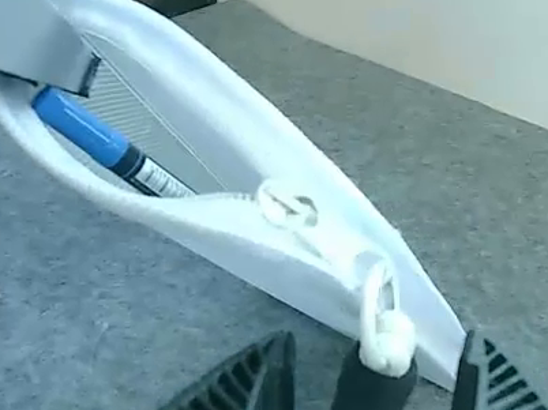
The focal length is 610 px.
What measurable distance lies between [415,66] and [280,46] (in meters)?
0.150

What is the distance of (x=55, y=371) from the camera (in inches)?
11.77

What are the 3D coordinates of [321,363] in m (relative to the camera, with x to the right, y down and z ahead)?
(0.023, 0.078, 0.298)

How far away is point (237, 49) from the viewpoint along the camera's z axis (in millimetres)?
648

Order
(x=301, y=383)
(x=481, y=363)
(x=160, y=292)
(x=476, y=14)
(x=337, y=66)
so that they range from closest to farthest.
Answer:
(x=481, y=363), (x=301, y=383), (x=160, y=292), (x=476, y=14), (x=337, y=66)

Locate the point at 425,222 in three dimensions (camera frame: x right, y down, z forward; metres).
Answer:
(0.099, 0.011, 0.392)

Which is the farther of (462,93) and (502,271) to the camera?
(462,93)

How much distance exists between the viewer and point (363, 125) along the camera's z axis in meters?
0.505

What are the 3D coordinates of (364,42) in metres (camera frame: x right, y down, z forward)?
(0.092, -0.165, 0.627)

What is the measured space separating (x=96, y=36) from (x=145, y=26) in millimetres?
17

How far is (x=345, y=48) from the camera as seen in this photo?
25.55 inches

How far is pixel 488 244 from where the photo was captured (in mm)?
373

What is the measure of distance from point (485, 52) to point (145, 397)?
0.402 m

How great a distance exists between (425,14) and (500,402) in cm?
51.5

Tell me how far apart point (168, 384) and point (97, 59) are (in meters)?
0.160

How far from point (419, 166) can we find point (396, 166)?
1.7 centimetres

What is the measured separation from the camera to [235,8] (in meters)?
0.762

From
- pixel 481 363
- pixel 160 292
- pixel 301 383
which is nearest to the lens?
pixel 481 363

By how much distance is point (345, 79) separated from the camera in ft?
1.908

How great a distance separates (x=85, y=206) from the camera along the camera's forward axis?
41.1cm

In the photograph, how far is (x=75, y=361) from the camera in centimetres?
30.4

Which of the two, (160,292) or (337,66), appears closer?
(160,292)

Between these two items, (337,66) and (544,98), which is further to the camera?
(337,66)
